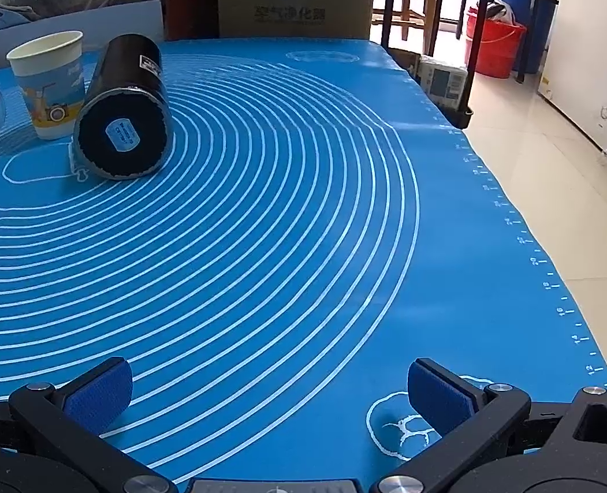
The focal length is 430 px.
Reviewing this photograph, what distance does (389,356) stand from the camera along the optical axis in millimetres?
181

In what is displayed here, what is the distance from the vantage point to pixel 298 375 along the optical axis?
0.171m

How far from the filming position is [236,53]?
1.631ft

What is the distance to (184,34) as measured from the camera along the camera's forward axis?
580 millimetres

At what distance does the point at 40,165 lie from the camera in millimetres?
289

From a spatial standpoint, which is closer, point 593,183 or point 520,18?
point 593,183

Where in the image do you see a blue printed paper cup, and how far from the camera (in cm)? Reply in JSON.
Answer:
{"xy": [48, 85], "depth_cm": 28.9}

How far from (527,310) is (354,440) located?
0.388 feet

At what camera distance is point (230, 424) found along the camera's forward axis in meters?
0.153

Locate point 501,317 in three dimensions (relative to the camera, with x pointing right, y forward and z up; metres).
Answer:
(0.100, 0.200, -0.035)

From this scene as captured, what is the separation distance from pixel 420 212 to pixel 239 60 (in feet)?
1.068

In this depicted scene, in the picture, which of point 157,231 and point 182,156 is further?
point 182,156

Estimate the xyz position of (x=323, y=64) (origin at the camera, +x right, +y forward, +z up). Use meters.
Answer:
(0.025, 0.473, 0.213)

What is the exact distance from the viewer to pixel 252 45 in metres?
0.532

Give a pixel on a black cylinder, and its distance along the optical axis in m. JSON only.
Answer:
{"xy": [126, 114], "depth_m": 0.247}

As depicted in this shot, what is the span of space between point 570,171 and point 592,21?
765mm

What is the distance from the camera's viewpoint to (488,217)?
0.262m

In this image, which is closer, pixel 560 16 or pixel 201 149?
pixel 201 149

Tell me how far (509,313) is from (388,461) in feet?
0.341
